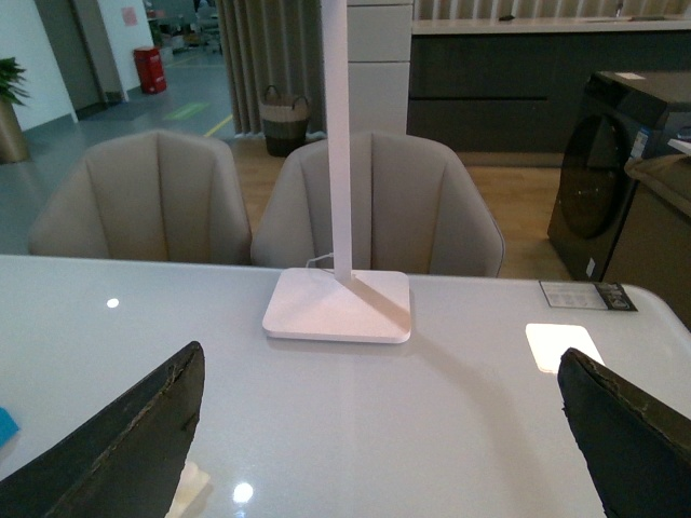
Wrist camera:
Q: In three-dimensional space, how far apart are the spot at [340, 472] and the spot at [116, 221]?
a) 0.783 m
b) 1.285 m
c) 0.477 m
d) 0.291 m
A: a)
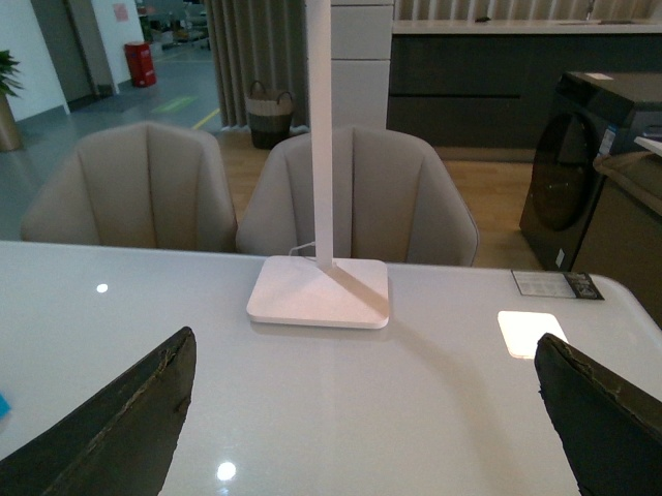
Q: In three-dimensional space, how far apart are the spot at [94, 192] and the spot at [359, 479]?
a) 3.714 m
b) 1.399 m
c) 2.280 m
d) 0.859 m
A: d)
